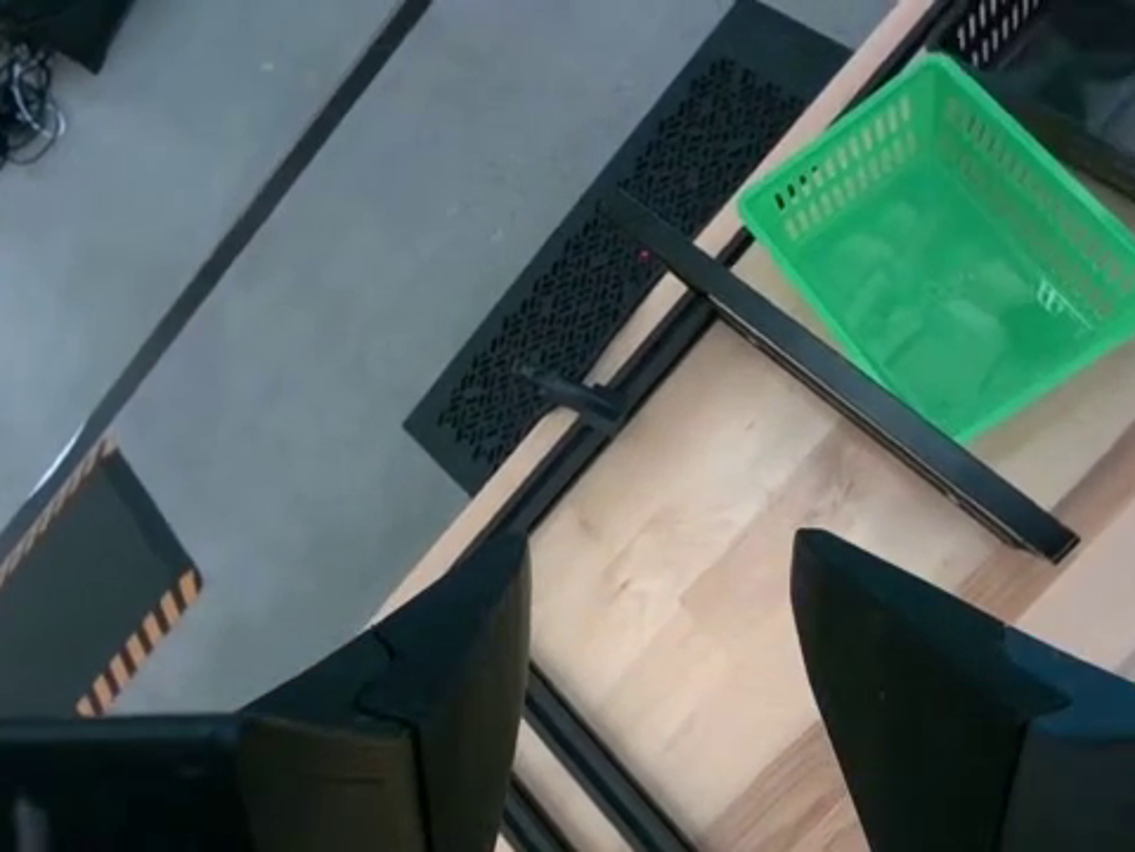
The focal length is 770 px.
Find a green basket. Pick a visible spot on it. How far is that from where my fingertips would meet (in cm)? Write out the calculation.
Where the fingertips would meet: pixel (660, 567), depth ~ 11.0 cm
Green basket: pixel (961, 237), depth ~ 38.2 cm
Ahead = object depth - fingertip depth = 38.2 - 11.0 = 27.2 cm
Right of the fingertips ~ 17.6 cm
Down from the fingertips ~ -11.7 cm
Distance = sqrt(ahead**2 + right**2 + down**2) = sqrt(27.2**2 + 17.6**2 + (-11.7)**2) = 34.4 cm
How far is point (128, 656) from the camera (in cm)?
172.0
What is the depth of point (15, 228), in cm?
217.1
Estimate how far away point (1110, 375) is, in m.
0.347
